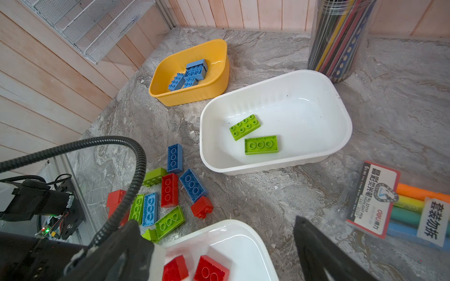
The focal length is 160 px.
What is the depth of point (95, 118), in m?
0.731
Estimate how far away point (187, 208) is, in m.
0.334
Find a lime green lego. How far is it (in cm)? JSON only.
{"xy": [249, 124], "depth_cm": 34.7}
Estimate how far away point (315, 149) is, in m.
0.285
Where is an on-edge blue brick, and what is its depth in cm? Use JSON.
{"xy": [174, 149], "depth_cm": 39.2}
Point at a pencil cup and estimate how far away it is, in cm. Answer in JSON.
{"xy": [339, 30], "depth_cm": 24.9}
